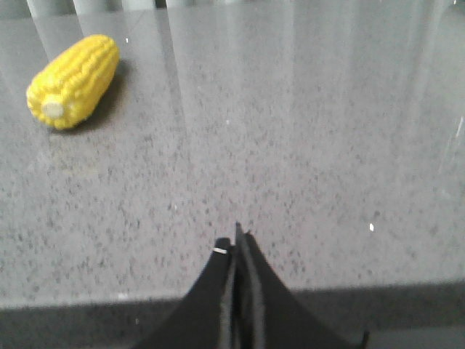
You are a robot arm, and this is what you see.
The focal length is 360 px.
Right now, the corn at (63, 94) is 9.0 in from the gripper tips.
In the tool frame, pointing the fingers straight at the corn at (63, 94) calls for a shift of 5.3 in to the left and 1.0 in up.
